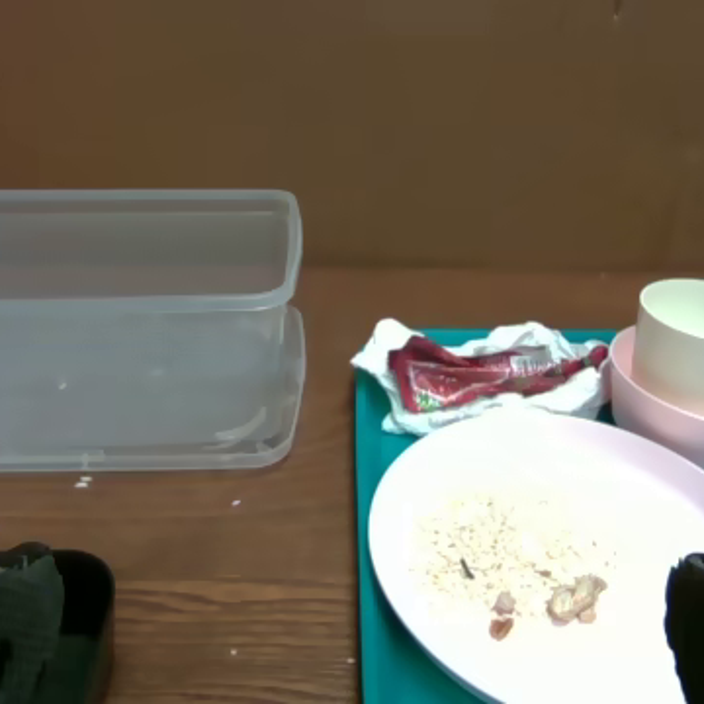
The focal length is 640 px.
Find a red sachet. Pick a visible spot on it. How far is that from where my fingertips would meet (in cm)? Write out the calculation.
Where the fingertips would meet: pixel (362, 579), depth ≈ 9.5 cm
Red sachet: pixel (446, 380), depth ≈ 38.5 cm
Ahead = object depth - fingertip depth = 38.5 - 9.5 = 29.0 cm
Right of the fingertips ≈ 4.8 cm
Down from the fingertips ≈ -1.8 cm
Distance = sqrt(ahead^2 + right^2 + down^2) = sqrt(29.0^2 + 4.8^2 + (-1.8)^2) = 29.4 cm
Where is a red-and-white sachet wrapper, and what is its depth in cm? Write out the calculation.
Pixel: (525, 364)
Opposite edges: (374, 375), (602, 381)
Span in pixels = sqrt((602 - 374)^2 + (381 - 375)^2) = 228 px
Physical span ≈ 13.9 cm
Distance = focal length * physical span / span in pixels = 640 * 13.9 / 228 = 39.0 cm
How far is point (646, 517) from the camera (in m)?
0.315
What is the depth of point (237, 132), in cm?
54.8
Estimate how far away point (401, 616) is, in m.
0.257
